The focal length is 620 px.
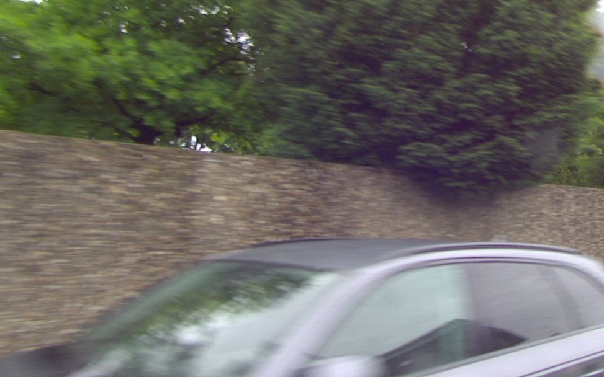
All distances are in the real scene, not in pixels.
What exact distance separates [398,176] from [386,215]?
55 cm

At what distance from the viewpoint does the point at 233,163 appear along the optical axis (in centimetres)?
659

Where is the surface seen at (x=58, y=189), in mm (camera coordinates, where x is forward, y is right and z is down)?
(5579, -2062, 16)

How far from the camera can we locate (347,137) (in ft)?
24.6

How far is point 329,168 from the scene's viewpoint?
7257 millimetres

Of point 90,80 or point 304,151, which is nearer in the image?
point 304,151

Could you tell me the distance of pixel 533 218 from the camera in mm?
9438

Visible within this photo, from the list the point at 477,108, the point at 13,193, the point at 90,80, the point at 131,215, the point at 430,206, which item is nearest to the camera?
the point at 13,193

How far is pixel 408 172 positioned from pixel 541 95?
187cm

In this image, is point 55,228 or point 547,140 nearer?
point 55,228

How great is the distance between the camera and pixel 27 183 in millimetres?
5443

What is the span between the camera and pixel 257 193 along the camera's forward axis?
6694 mm

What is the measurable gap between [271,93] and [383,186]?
198 centimetres

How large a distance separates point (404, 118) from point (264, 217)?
77.9 inches

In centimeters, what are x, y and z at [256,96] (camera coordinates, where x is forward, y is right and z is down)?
(844, -58, -117)

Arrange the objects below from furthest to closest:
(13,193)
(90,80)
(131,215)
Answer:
(90,80), (131,215), (13,193)

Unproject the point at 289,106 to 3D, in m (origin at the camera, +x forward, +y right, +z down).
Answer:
(7.43, -0.13, -0.93)

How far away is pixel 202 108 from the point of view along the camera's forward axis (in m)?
12.3

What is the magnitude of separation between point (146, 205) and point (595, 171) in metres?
13.9

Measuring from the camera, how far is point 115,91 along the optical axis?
13792 mm

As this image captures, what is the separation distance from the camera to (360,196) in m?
7.49

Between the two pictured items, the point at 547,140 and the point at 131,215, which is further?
the point at 547,140

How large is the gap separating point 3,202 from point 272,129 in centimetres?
342
